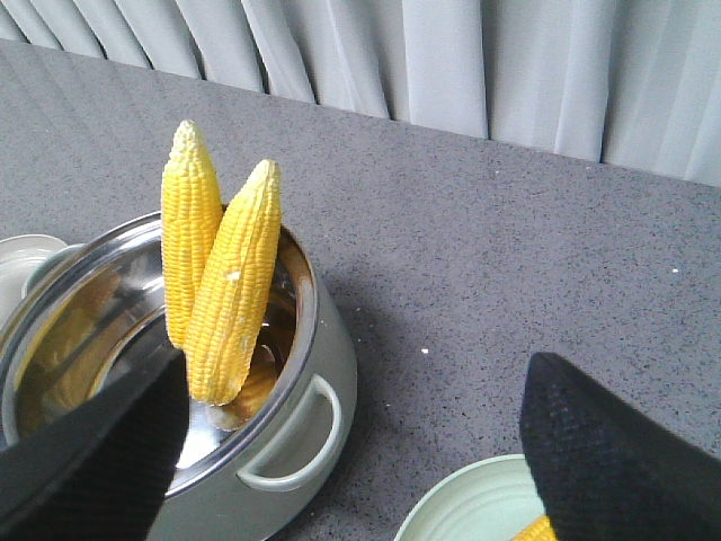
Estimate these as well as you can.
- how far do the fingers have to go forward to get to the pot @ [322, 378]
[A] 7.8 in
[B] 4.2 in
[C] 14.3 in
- [A]
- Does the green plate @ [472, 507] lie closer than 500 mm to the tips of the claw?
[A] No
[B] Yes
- [B]
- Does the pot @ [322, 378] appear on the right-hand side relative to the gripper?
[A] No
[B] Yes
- [A]
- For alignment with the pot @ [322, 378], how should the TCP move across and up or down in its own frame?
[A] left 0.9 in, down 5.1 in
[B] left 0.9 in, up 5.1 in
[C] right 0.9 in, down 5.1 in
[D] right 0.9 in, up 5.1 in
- [A]
